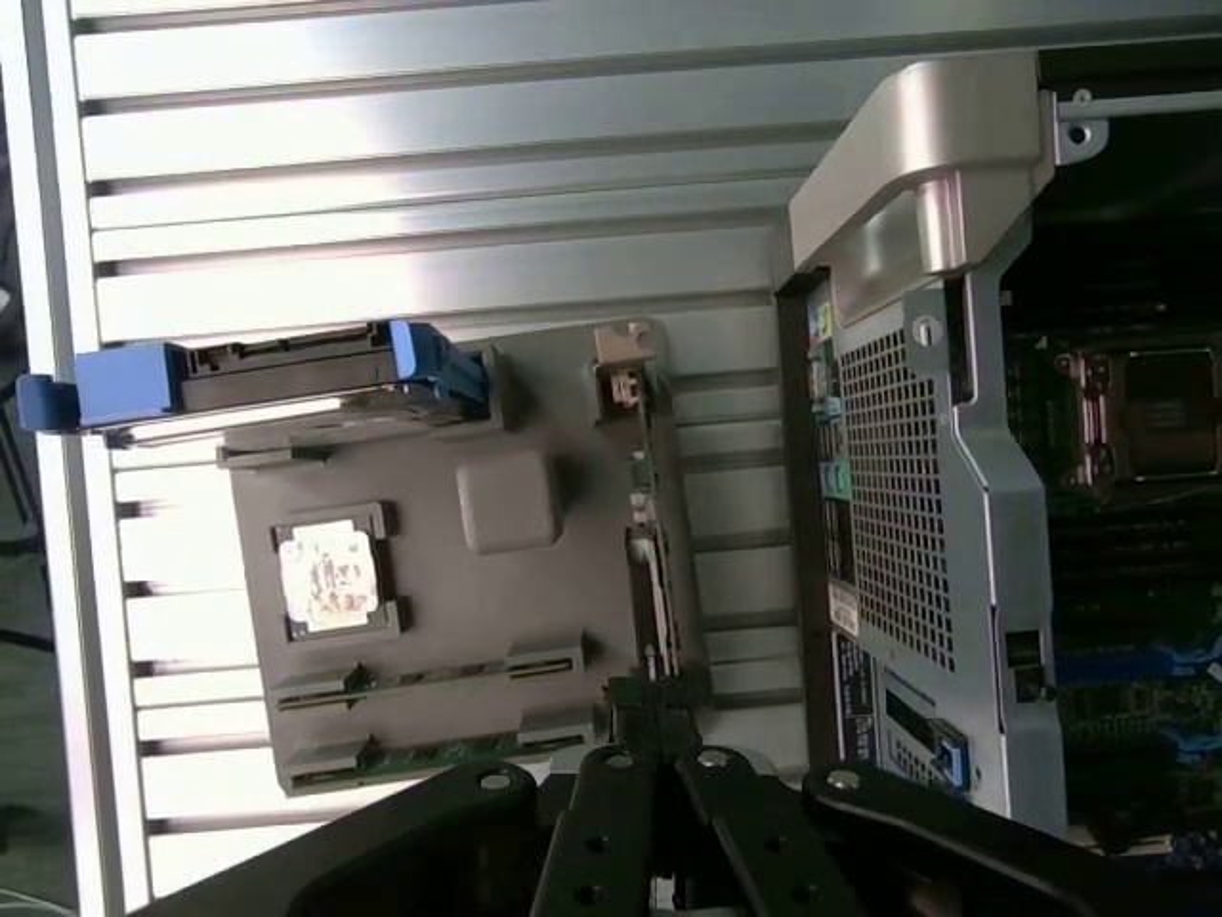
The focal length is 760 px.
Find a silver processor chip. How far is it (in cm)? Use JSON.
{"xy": [329, 577], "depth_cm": 34.9}
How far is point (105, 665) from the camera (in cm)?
37.1
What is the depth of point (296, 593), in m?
0.350
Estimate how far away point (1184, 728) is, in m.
0.357
